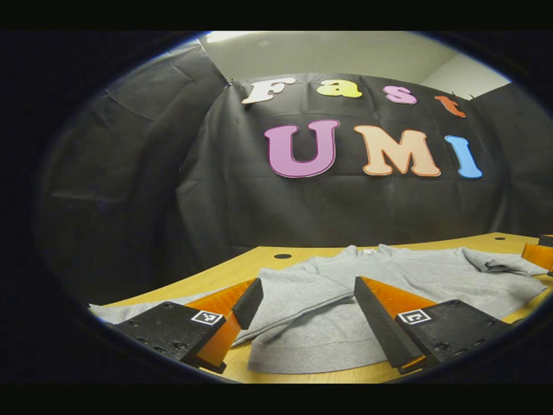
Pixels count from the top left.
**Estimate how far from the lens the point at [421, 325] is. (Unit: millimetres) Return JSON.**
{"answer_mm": 43}

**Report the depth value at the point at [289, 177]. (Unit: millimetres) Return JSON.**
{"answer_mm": 684}

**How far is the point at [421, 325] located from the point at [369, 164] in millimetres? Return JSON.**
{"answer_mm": 672}

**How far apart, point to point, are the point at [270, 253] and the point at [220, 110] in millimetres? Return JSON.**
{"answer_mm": 789}

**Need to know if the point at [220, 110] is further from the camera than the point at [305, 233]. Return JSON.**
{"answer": true}

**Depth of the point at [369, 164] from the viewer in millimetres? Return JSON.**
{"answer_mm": 603}

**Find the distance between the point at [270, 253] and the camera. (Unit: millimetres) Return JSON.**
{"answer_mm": 604}

